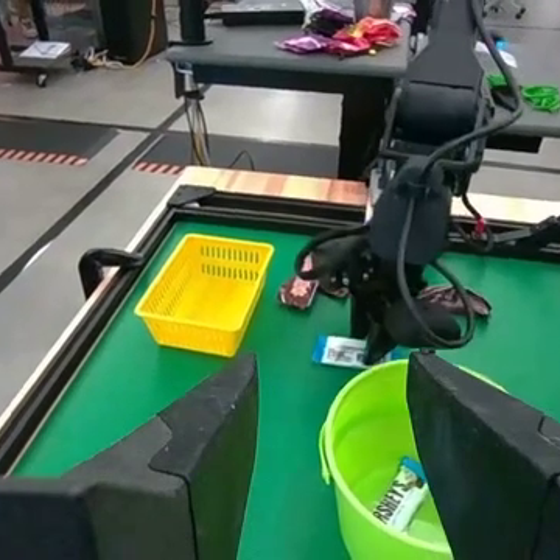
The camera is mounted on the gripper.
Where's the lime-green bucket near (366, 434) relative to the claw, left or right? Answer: Right
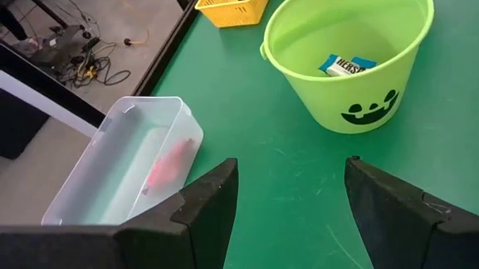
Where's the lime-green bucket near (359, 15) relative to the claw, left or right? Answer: Right
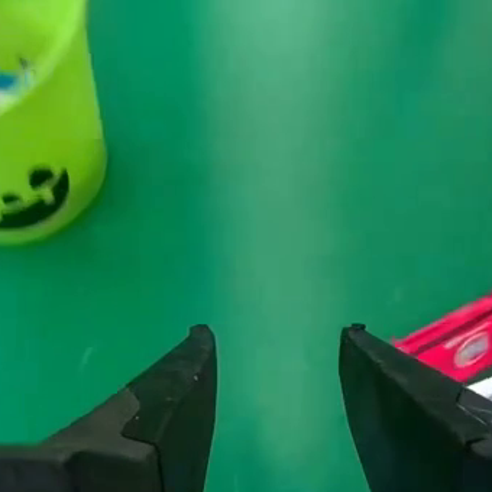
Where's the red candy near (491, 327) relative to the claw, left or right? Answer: Right
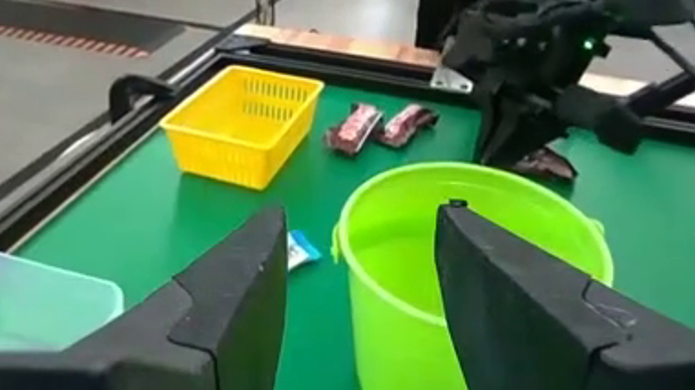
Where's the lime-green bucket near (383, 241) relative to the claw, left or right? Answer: Right
